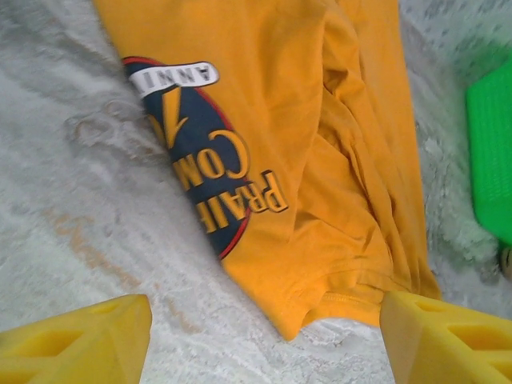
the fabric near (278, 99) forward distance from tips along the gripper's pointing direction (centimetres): 22.3
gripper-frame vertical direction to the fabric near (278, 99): up
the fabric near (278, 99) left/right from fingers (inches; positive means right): +0.5
